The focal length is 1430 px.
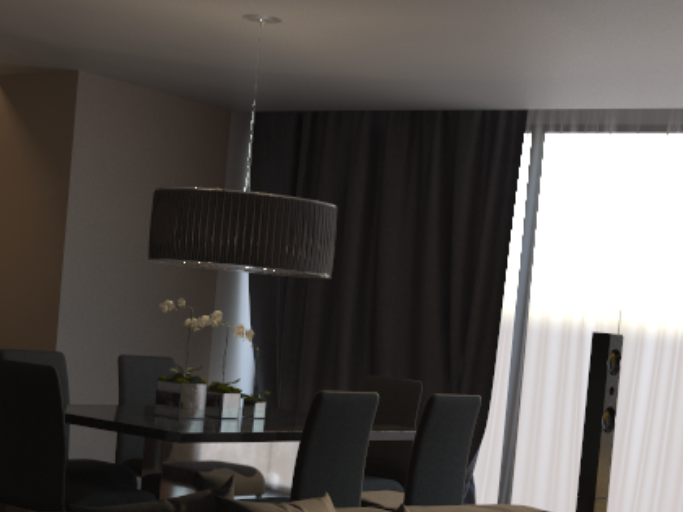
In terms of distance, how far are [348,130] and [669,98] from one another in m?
2.45

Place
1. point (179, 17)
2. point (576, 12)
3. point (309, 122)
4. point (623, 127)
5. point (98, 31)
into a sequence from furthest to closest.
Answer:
point (309, 122) → point (623, 127) → point (98, 31) → point (179, 17) → point (576, 12)

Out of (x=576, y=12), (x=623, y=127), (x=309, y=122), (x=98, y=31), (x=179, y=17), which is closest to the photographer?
(x=576, y=12)

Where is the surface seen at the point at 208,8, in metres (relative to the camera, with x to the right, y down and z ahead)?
(-0.56, -1.05, 6.23)

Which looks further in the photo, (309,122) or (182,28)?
(309,122)

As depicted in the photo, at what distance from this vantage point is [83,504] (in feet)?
17.7

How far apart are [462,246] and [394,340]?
743mm

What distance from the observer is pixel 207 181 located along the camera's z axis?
30.1 ft

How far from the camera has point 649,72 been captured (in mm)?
6659

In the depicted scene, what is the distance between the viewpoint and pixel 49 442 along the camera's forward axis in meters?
5.36

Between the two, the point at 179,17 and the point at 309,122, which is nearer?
the point at 179,17

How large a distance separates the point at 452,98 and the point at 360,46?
134 cm

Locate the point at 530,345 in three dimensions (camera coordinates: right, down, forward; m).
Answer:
(1.13, 0.53, 8.44)

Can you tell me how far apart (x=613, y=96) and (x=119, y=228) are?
3021mm

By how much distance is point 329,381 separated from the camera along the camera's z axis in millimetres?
8996

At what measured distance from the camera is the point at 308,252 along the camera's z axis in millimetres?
6018

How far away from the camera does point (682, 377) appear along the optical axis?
786 centimetres

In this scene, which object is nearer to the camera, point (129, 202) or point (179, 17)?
point (179, 17)

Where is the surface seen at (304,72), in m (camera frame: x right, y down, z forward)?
(-0.19, -0.95, 7.59)

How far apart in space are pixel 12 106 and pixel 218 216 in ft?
10.4

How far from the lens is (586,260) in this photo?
8316mm

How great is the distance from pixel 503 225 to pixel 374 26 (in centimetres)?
249

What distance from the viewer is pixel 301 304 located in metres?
9.19
